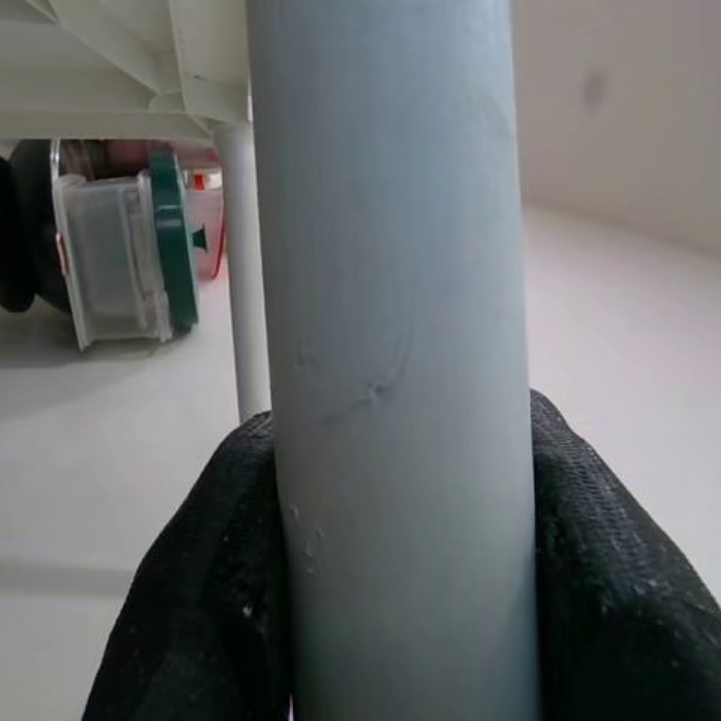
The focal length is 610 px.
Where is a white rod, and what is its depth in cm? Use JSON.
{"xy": [386, 98], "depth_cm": 5.8}
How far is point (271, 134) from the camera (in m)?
0.06
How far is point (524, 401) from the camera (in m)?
0.07
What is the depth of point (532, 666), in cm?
6.4
